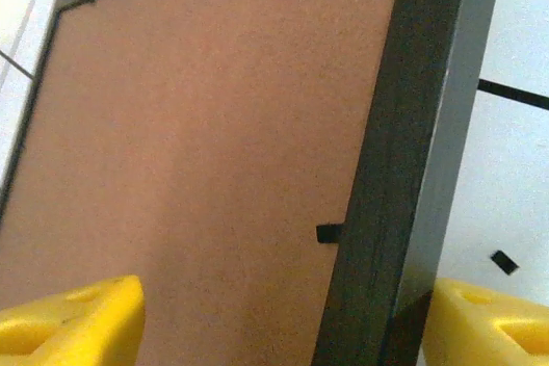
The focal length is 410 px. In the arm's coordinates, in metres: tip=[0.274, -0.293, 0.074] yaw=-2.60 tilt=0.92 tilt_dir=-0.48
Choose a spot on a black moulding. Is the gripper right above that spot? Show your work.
Black moulding: pixel (411, 103)
Spot straight below the gripper: (292, 295)
Error right in the image ≈ 0.034 m
Error up in the image ≈ 0.038 m
Image right, in the arm's axes = (cos(yaw), sin(yaw)) = (cos(-2.60), sin(-2.60)) = (-0.857, -0.516)
Image up, in the arm's axes = (-sin(yaw), cos(yaw)) = (0.516, -0.857)
Move = error right · image right + error up · image up = 0.034 · (-0.857, -0.516) + 0.038 · (0.516, -0.857) = (-0.010, -0.050) m
New position = tip + move = (0.274, -0.293) + (-0.010, -0.050) = (0.264, -0.343) m
Distance to move = √((-0.010)² + (-0.050)²) = 0.051 m
Lined up (within 0.02 m)? 0.051 ≥ 0.02, so no
